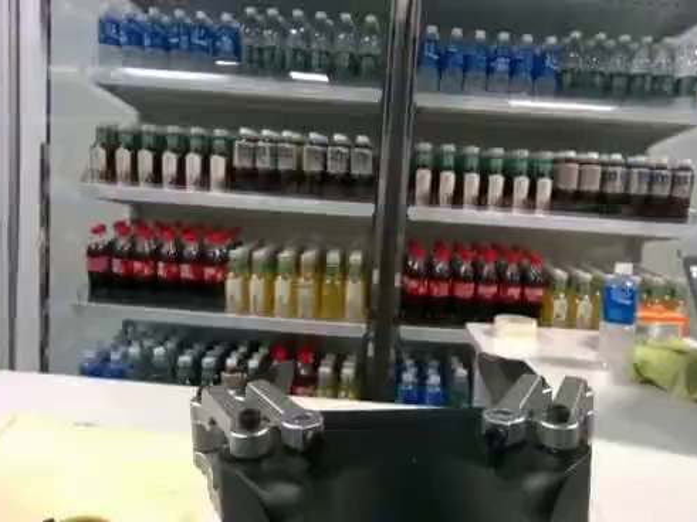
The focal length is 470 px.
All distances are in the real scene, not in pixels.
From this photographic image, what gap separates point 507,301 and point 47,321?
1350 mm

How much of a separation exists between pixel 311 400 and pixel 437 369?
37.19 inches

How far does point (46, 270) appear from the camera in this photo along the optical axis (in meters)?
1.38

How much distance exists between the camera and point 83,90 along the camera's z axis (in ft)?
4.90

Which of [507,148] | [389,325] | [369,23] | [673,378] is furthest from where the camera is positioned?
[507,148]

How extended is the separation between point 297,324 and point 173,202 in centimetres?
52.4

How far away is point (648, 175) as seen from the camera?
1.37 meters

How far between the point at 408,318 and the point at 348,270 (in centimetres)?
23.4

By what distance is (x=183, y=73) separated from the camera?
4.805ft

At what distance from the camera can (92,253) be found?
4.826 feet

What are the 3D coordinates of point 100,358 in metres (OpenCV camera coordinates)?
(-0.771, 0.304, 1.500)

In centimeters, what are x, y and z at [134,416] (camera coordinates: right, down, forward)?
(-25.9, 18.8, 57.9)

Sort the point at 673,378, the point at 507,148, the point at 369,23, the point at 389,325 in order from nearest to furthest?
the point at 673,378 < the point at 389,325 < the point at 369,23 < the point at 507,148

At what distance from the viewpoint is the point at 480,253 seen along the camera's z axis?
150.3 cm

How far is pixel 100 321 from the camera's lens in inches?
63.91

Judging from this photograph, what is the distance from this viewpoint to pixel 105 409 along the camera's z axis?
1.949ft

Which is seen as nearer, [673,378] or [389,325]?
[673,378]

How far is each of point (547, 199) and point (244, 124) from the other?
1.09 metres

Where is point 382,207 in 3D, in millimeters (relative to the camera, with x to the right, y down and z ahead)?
(95, -144, 1288)

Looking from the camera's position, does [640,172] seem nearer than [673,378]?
No

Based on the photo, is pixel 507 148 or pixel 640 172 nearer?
pixel 640 172

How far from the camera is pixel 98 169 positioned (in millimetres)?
1488

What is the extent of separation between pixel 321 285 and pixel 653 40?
4.549 ft
